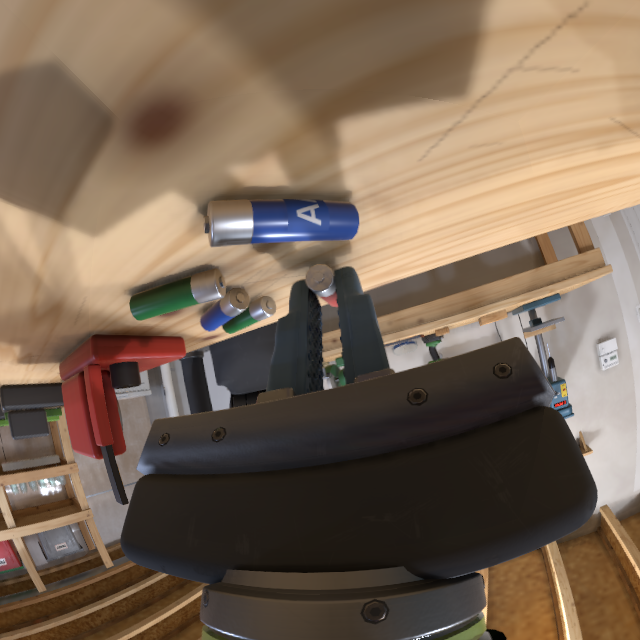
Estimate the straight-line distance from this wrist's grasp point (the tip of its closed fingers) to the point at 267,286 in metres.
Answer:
0.040

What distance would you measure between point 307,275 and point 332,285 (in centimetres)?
1.3

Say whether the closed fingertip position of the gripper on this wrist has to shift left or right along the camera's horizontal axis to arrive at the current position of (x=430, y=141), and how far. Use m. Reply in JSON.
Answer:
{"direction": "right", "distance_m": 0.029}

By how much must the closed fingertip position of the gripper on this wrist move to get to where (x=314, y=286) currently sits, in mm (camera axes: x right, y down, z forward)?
(-7, 1, -17)

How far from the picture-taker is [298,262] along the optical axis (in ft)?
0.480

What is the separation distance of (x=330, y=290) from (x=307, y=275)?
0.013 metres

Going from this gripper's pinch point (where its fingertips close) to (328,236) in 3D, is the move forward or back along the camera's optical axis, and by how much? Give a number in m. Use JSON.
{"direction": "back", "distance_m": 0.059}

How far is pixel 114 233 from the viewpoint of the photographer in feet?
0.252

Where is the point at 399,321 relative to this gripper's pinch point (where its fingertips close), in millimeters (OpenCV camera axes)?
(353, 23, 1134)

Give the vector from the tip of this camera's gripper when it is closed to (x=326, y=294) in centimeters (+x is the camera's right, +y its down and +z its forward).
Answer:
(-0.1, 0.4, -1.0)

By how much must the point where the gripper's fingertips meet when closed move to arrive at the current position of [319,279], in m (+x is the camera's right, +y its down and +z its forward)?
(-0.004, -0.003, -0.018)

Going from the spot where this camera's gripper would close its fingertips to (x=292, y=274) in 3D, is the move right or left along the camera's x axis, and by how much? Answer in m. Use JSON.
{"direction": "left", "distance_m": 0.019}

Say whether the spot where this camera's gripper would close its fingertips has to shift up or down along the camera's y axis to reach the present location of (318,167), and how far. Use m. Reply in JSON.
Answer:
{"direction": "up", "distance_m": 0.028}

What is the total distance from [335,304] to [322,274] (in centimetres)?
4.1

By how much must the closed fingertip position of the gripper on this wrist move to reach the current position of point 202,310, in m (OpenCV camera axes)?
(-0.082, 0.010, 0.032)

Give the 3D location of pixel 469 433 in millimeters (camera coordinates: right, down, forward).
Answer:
(29, 22, 50)

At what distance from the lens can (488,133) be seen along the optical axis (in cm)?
6.8

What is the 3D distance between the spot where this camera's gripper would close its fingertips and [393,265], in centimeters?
5.8

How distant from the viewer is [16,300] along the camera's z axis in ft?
0.279

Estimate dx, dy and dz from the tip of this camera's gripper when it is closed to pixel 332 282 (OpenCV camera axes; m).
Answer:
(0.002, -0.001, -0.018)
